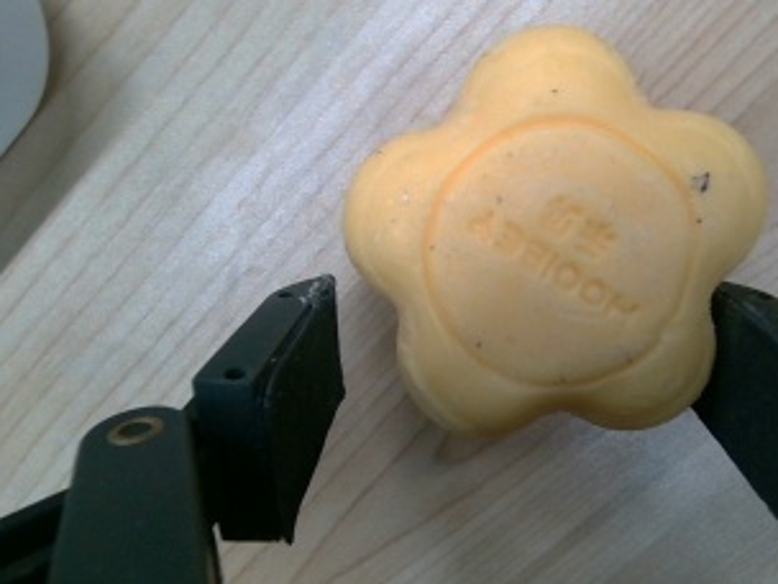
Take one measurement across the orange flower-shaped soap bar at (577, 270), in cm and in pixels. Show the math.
True size ~ 5.2 cm
Edge pixels: (388, 144), (709, 358)
Size in the image = sqrt((709 - 388)**2 + (358 - 144)**2) = 386 px
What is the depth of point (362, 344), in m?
0.117
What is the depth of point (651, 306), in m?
0.069
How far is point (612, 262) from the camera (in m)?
0.068
